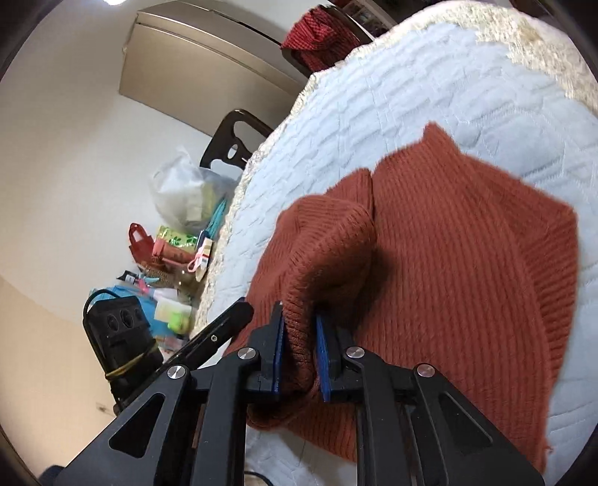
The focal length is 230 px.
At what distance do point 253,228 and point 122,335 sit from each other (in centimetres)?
27.0

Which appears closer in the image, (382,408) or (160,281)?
(382,408)

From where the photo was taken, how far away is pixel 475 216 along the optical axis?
0.085 meters

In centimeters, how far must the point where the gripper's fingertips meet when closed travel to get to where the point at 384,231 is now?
7.0

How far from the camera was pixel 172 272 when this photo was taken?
0.800 metres

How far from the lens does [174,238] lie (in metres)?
0.921

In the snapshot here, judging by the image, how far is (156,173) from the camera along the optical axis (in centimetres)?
80.6

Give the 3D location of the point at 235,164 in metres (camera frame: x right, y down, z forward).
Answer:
(-0.275, -0.388, 0.949)

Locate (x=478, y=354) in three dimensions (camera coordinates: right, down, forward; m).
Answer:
(0.074, 0.042, 0.065)

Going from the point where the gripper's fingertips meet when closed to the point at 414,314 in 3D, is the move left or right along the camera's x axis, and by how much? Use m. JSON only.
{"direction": "right", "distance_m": 0.055}

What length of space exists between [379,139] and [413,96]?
64 millimetres

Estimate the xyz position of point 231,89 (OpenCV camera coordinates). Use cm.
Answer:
(-33.8, -82.8, 93.2)

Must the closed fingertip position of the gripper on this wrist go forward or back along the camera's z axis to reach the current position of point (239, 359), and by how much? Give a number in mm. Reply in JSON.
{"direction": "back", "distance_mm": 55}

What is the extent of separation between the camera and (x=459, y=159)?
99 mm

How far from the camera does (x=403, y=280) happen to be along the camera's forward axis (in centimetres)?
10.9

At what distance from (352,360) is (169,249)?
94.6 centimetres

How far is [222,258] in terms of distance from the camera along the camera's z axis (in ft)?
1.556

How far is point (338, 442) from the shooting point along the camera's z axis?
0.311 feet

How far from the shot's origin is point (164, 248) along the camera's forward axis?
0.825 metres

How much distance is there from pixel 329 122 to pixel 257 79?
0.893m

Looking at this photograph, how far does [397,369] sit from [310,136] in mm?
354

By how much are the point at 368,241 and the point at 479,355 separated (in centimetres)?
7.5

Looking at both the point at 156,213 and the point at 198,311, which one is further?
the point at 156,213

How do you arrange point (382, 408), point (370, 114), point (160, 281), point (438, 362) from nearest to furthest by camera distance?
point (382, 408), point (438, 362), point (370, 114), point (160, 281)

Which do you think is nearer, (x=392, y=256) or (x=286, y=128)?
(x=392, y=256)

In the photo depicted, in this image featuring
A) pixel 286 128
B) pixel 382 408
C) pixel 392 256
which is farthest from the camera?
pixel 286 128

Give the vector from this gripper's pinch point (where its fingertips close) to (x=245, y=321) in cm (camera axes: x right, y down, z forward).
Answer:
(-4.0, 1.6, 3.6)
